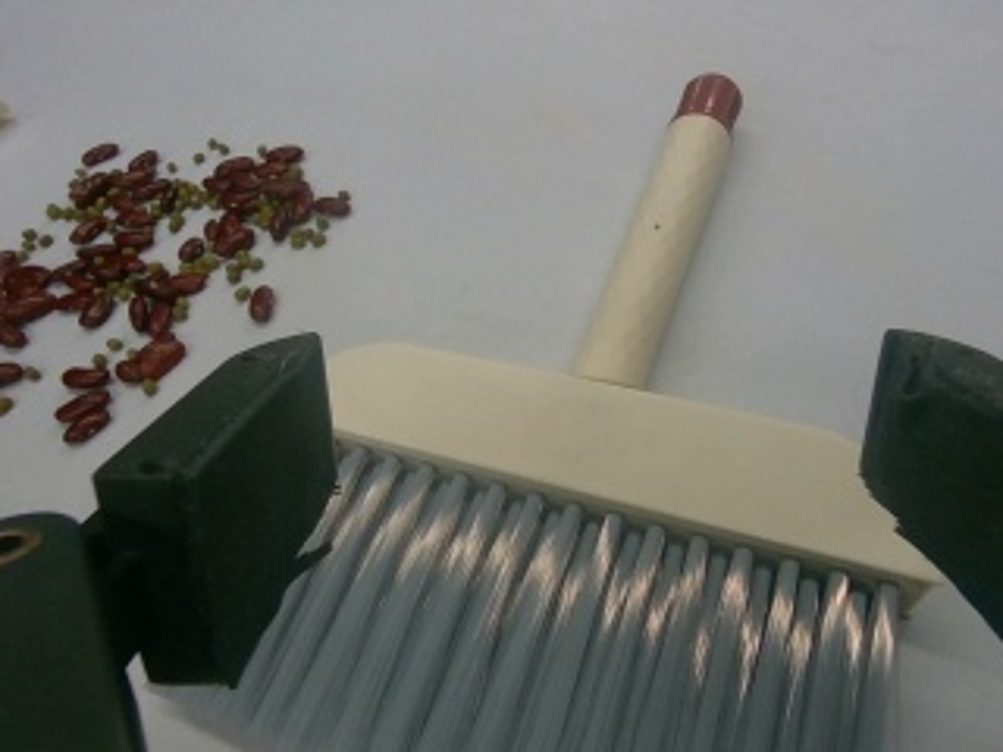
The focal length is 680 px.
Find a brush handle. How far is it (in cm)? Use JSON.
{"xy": [619, 352], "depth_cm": 18.4}
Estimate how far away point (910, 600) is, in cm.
14.2
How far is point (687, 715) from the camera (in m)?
0.135
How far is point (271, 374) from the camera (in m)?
0.084
